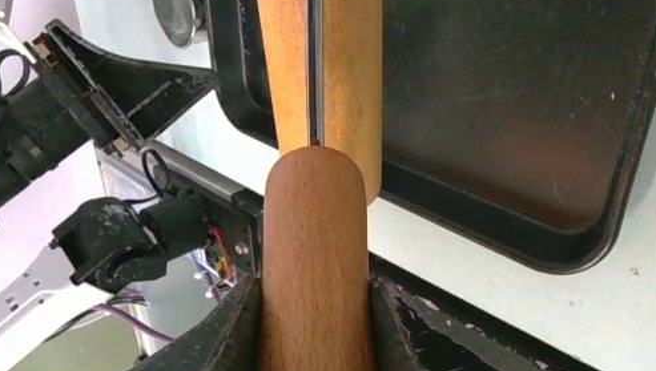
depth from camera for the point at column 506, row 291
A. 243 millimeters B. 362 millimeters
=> B
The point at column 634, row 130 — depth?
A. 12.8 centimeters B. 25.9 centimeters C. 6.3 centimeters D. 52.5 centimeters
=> B
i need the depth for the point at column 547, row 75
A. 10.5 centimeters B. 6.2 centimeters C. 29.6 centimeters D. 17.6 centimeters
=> C
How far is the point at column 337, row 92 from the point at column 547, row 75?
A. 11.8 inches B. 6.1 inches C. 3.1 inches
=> B
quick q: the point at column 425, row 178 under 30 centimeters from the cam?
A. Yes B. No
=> B
